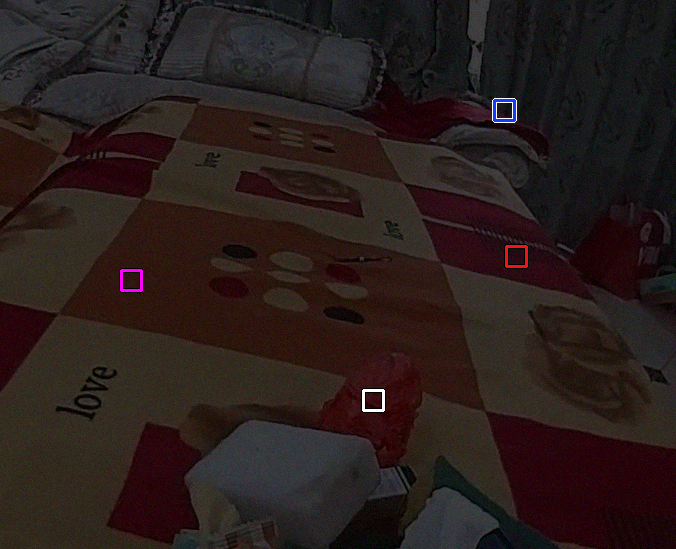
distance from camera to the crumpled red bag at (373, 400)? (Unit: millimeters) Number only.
365
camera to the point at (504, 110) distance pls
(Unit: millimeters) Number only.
2144
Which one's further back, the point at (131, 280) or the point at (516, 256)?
point at (516, 256)
